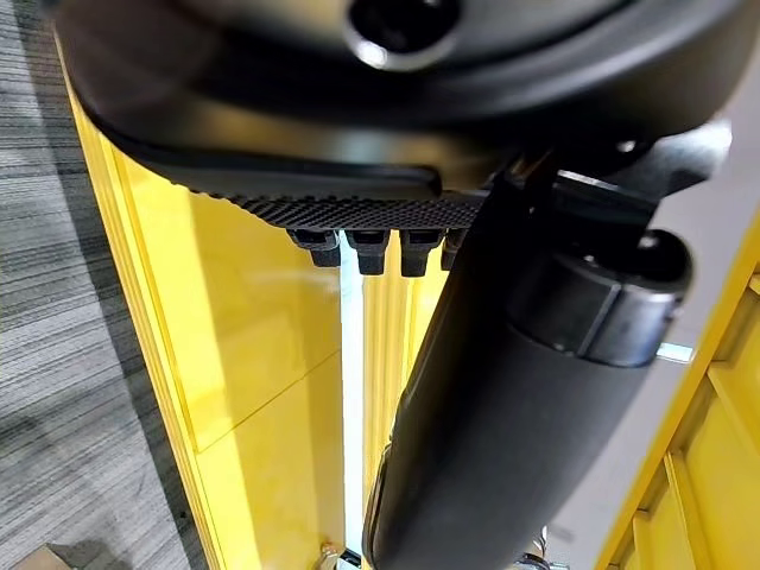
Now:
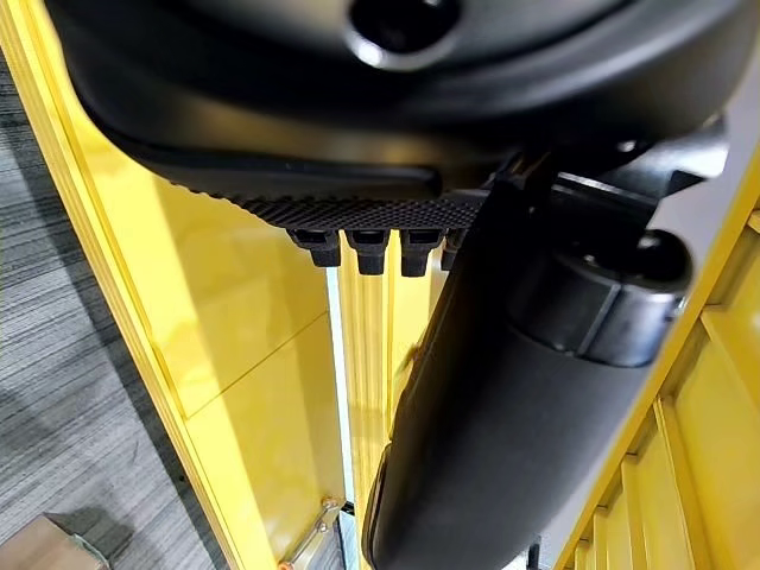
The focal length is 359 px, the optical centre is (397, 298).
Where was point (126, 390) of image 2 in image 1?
[140, 421]
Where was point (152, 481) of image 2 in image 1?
[154, 516]
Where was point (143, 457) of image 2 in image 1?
[147, 491]
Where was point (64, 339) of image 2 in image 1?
[89, 369]
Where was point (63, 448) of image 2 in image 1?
[73, 477]
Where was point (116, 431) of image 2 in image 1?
[126, 463]
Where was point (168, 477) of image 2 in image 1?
[169, 513]
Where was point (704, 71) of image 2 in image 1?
on the gripper
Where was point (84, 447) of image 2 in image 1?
[94, 477]
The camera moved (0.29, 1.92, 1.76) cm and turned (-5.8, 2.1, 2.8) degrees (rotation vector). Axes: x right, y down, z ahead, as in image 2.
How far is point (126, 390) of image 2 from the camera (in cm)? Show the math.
Same point in image 1: (140, 421)
Lens distortion: small
Without the rotation = (140, 421) rotated by (5.8, -2.1, -2.8) degrees = (133, 397)
Disparity in x = 133 − 126 = 7 px, too small to triangulate
Estimated depth ≈ 71.9 cm
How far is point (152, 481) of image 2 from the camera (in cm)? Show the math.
Same point in image 1: (154, 516)
Lens distortion: small
Without the rotation = (154, 516) rotated by (5.8, -2.1, -2.8) degrees = (159, 485)
Disparity in x = 159 − 152 = 7 px, too small to triangulate
Estimated depth ≈ 81.9 cm
